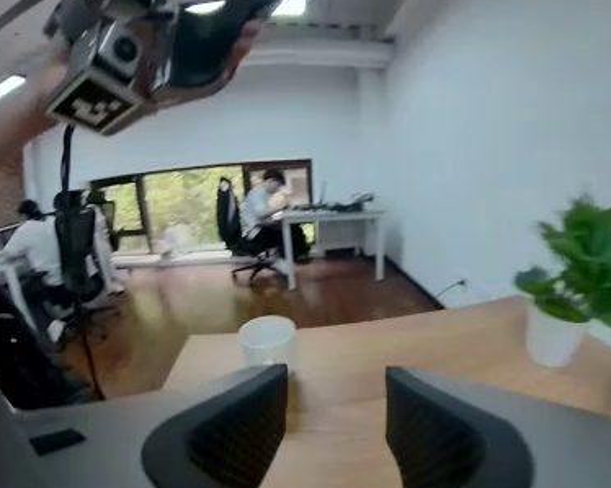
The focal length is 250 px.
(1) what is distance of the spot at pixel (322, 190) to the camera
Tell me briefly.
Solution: Depth: 329 centimeters.
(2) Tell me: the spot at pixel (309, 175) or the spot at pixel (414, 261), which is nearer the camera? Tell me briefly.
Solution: That's the spot at pixel (414, 261).
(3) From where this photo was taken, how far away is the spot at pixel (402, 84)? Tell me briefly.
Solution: Looks like 202 centimeters.
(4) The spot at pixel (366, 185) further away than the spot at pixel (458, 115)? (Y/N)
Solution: Y
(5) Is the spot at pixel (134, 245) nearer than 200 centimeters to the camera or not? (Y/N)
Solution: N
